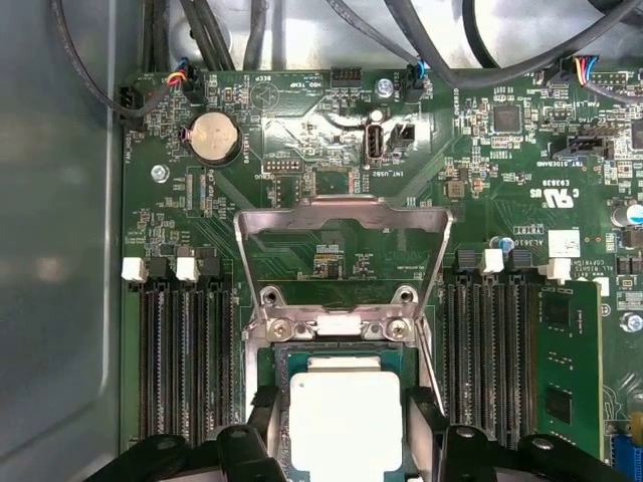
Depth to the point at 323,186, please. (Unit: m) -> approx. 0.166 m
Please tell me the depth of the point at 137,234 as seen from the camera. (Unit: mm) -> approx. 166 mm
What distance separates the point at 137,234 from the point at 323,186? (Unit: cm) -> approx. 8.0 cm
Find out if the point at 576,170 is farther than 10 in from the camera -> no
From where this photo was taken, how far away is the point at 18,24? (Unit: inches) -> approx. 4.5 in
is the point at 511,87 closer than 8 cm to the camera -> no
